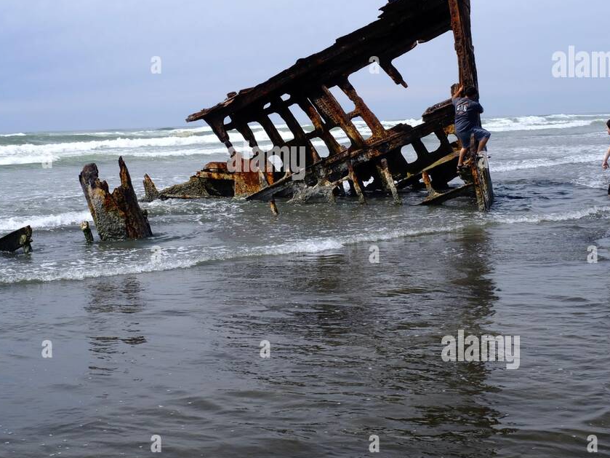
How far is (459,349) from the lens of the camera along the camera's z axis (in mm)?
4549

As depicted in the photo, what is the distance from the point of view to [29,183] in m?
19.9

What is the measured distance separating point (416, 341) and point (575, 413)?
1.40 metres

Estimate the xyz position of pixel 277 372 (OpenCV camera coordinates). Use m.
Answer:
(-0.17, 0.85, 4.24)

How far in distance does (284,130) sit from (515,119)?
3903 cm

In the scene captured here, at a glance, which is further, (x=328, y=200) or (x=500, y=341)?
(x=328, y=200)

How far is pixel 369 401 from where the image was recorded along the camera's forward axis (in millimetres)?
3715

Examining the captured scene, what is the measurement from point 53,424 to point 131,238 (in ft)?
21.7

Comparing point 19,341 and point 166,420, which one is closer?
point 166,420

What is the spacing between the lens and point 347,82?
1266 cm

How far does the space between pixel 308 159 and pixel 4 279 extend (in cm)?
722

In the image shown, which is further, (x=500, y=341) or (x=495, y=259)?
(x=495, y=259)

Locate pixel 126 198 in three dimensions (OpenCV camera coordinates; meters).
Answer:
(-2.55, -0.44, 9.90)

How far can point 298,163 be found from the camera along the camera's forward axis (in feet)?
44.4

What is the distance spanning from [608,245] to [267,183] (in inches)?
283

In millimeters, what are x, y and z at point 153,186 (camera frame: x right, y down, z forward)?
(-3344, -927, 15256)

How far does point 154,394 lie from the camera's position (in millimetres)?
3924

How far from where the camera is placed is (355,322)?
529 cm

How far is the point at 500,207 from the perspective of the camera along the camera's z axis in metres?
11.9

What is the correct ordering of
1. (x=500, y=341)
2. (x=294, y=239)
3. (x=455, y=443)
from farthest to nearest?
(x=294, y=239) → (x=500, y=341) → (x=455, y=443)

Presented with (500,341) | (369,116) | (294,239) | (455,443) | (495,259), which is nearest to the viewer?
(455,443)

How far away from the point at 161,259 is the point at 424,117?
582 centimetres

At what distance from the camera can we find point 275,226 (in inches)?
425
